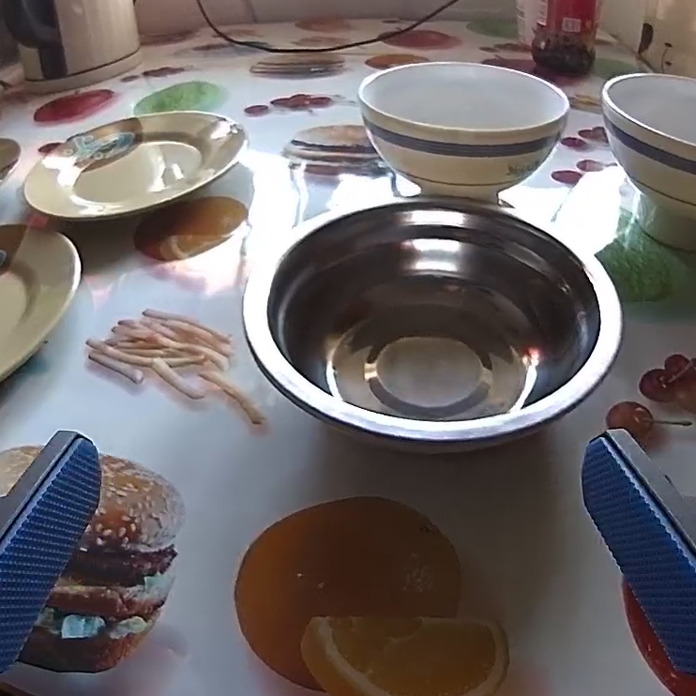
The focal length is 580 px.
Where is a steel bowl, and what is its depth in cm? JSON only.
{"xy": [432, 321], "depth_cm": 23.4}
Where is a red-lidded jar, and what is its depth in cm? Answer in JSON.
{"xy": [569, 0], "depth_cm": 46.7}
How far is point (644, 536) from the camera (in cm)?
8.0
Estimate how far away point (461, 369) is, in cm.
21.5
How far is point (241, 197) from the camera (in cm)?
33.3
